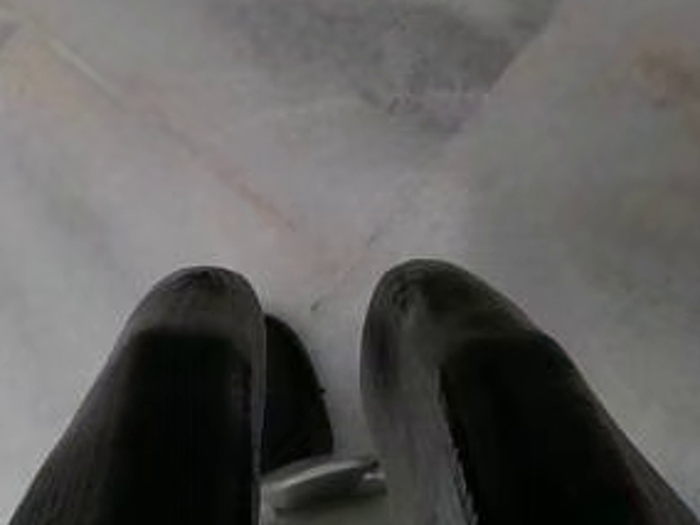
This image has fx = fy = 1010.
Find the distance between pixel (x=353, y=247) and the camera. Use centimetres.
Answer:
67.3 cm
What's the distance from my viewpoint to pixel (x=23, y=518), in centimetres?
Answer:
8.6 cm
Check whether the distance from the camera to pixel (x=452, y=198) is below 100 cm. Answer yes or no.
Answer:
yes
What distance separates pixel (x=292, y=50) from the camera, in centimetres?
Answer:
67.2 cm
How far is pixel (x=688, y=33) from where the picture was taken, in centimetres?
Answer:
68.6 cm
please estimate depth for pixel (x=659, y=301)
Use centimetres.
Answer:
68.3 cm
